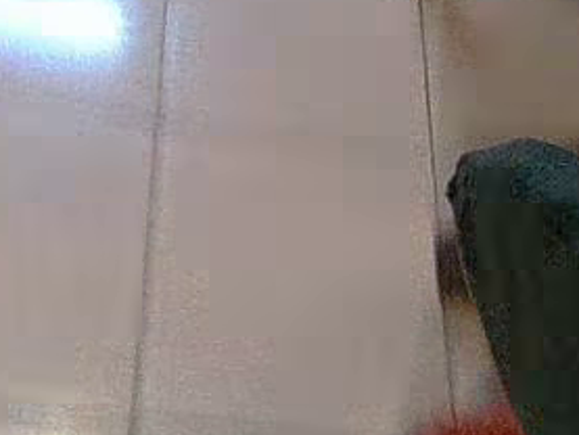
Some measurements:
real distance the spot at column 216, row 143 to the spot at column 67, row 279: 8.1 inches
est. distance the spot at column 548, row 325 to the spot at column 381, row 429: 29.4 inches
nearer item, the spot at column 381, row 429 vs the spot at column 548, row 325: the spot at column 548, row 325
the spot at column 67, row 279 observed depth: 29.8 inches
